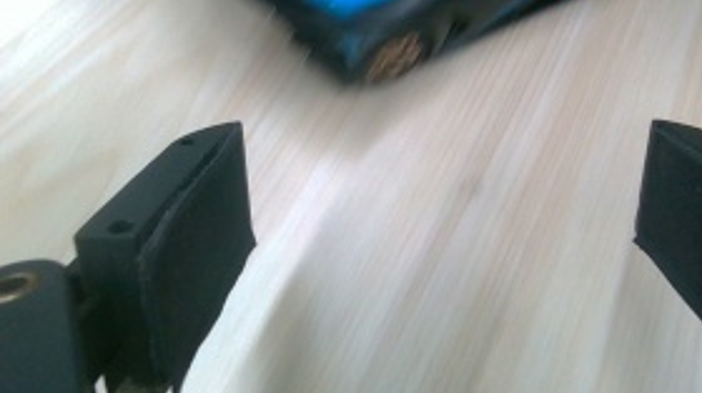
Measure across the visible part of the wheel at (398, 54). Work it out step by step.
Physical span: about 2.0 cm
Edges: (364, 78), (422, 39)
Span in the image = sqrt((422 - 364)^2 + (78 - 39)^2) = 70 px
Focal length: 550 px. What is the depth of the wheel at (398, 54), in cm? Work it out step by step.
Depth = focal length * physical span / span in the image = 550 * 2.0 / 70 = 15.7 cm
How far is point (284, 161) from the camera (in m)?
0.147
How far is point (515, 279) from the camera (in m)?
0.134
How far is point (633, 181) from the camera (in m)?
0.149
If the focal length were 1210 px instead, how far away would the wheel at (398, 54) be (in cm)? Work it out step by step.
Depth = focal length * physical span / span in the image = 1210 * 2.0 / 70 = 34.6 cm
